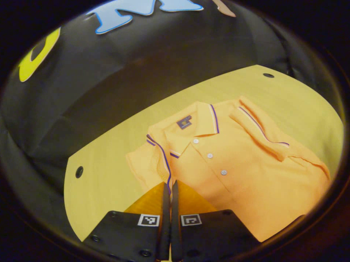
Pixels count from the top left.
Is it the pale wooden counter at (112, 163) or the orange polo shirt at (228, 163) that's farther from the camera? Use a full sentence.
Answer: Of the pale wooden counter at (112, 163) and the orange polo shirt at (228, 163), the more distant from the viewpoint is the pale wooden counter.
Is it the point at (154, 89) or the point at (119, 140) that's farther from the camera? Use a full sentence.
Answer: Of the point at (154, 89) and the point at (119, 140), the more distant from the viewpoint is the point at (154, 89).
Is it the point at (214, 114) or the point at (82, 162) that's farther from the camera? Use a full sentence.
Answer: Of the point at (214, 114) and the point at (82, 162), the more distant from the viewpoint is the point at (82, 162).
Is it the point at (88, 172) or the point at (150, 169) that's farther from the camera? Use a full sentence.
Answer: Of the point at (88, 172) and the point at (150, 169), the more distant from the viewpoint is the point at (88, 172).
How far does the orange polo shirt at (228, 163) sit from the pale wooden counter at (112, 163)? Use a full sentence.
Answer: Going straight from the pale wooden counter at (112, 163) to the orange polo shirt at (228, 163) covers 266 millimetres.
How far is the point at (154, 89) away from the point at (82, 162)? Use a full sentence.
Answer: The point at (154, 89) and the point at (82, 162) are 406 millimetres apart.
